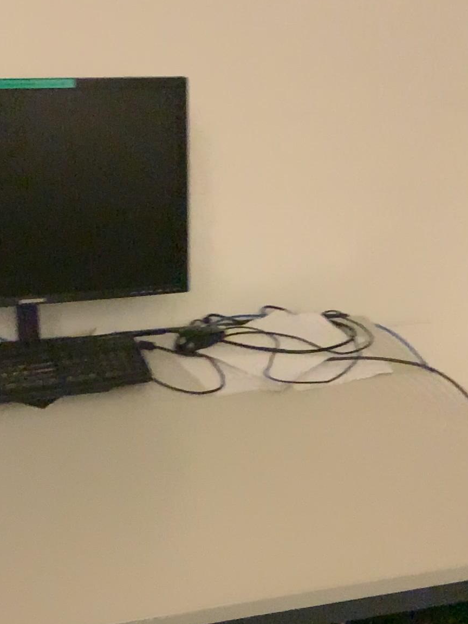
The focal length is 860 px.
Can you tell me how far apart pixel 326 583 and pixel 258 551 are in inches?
3.9

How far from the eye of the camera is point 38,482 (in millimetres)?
1219

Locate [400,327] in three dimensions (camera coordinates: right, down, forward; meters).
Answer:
(0.39, 0.04, 2.05)

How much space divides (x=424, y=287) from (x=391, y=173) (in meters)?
0.30

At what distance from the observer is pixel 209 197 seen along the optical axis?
5.86ft

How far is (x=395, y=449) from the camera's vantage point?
1.36 meters

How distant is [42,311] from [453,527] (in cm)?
95

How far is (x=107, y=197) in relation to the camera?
1.45 metres

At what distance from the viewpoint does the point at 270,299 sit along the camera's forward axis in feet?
6.27

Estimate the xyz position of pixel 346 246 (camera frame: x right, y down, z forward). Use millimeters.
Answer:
(248, -142, 1927)

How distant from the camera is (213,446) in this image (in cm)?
134

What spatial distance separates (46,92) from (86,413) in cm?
52

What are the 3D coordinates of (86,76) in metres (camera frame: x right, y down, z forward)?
(-0.27, -0.43, 1.58)

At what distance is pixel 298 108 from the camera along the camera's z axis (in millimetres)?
1769

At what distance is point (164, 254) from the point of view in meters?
1.51

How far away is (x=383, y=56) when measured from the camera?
1.78m
